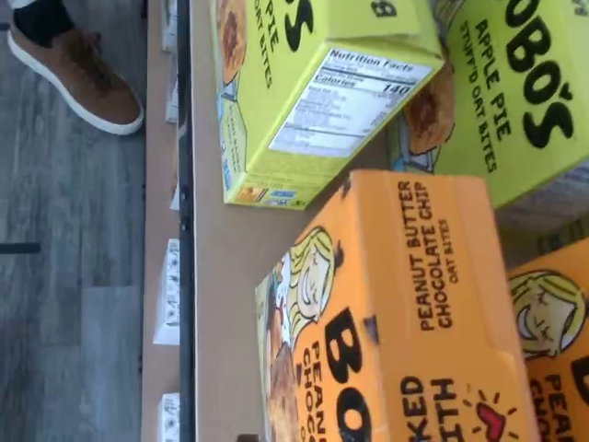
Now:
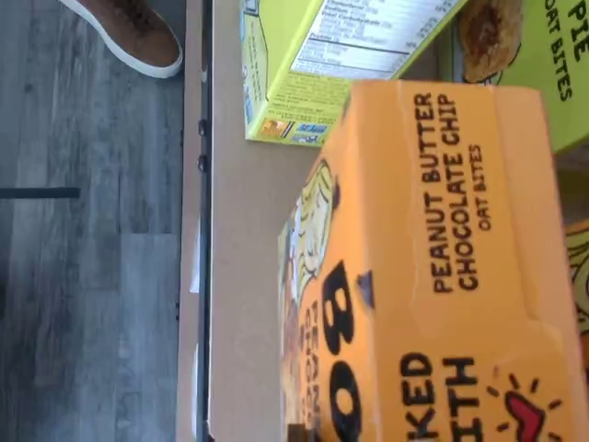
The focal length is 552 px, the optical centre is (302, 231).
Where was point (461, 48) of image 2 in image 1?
[406, 122]
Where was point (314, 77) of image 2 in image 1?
[287, 154]
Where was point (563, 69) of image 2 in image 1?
[489, 147]
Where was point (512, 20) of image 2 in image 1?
[447, 104]
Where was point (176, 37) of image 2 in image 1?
[137, 96]
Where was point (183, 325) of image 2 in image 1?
[147, 377]
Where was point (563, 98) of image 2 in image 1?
[490, 170]
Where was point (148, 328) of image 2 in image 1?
[110, 382]
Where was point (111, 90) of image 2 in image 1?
[73, 147]
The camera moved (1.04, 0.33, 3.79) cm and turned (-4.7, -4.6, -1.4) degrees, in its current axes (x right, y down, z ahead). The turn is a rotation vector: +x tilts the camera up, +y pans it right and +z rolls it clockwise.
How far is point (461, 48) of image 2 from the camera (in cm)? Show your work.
Same point in image 1: (406, 122)
Lens distortion: small
Without the rotation = (406, 122) rotated by (4.7, 4.6, 1.4) degrees = (459, 75)
Disparity in y = 75 - 48 = 27 px
Pixels from centre = 75 - 231 = -156 px
Depth = (focal length * move down - pixels from centre * move ahead) / disparity = (552 * 0.33 - (-156) * 3.79) / 27 = (182.16 - (-591.24)) / 27 = 773.4 / 27 = 28.6 cm
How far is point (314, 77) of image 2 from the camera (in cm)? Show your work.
Same point in image 1: (287, 154)
Lens distortion: small
Without the rotation = (287, 154) rotated by (4.7, 4.6, 1.4) degrees = (334, 107)
Disparity in y = 107 - 77 = 30 px
Pixels from centre = 107 - 231 = -124 px
Depth = (focal length * move down - pixels from centre * move ahead) / disparity = (552 * 0.33 - (-124) * 3.79) / 30 = (182.16 - (-469.96)) / 30 = 652.12 / 30 = 21.7 cm
